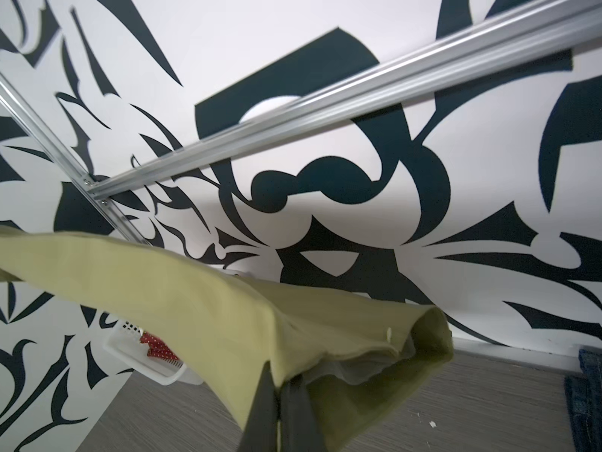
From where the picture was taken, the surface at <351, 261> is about 463 mm away.
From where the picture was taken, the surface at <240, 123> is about 351 mm away.
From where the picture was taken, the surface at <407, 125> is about 290 mm away.
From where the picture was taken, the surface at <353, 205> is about 386 mm away.
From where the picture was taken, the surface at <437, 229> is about 358 mm away.
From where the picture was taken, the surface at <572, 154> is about 256 mm away.
